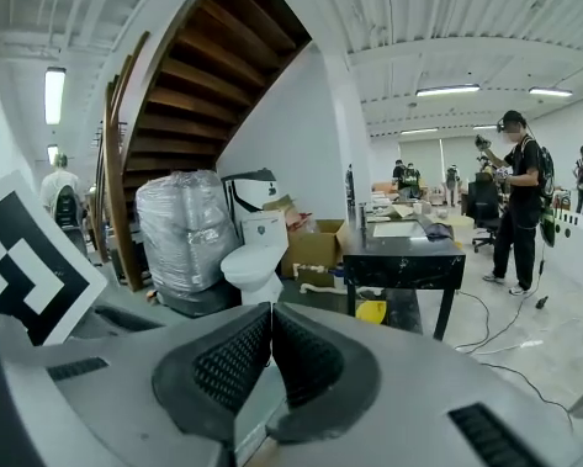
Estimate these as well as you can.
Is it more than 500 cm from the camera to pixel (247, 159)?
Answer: No.
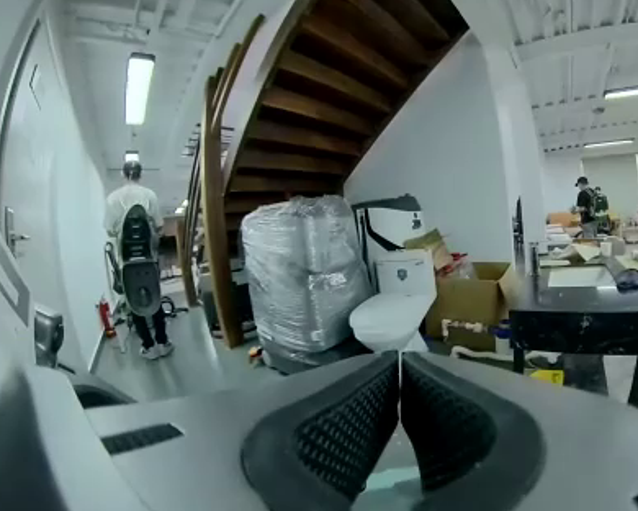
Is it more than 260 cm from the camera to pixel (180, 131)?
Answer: Yes.
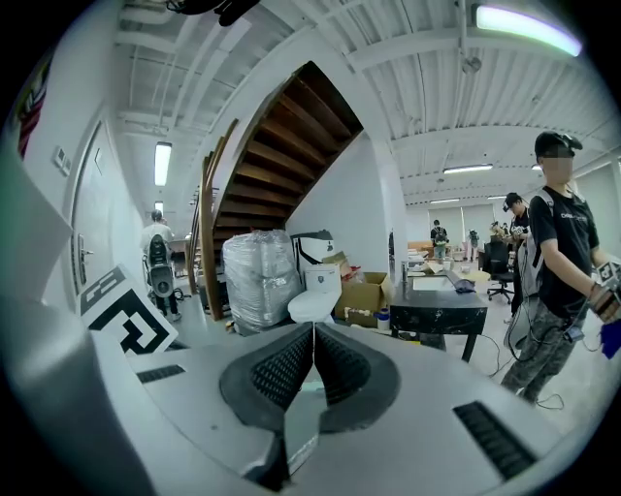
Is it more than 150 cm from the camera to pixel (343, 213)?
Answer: Yes.
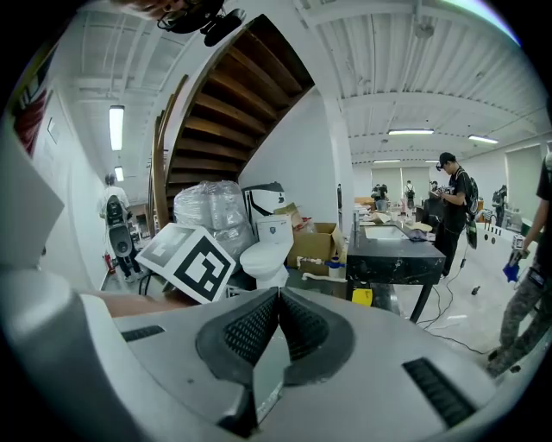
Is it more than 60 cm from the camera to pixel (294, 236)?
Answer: Yes.
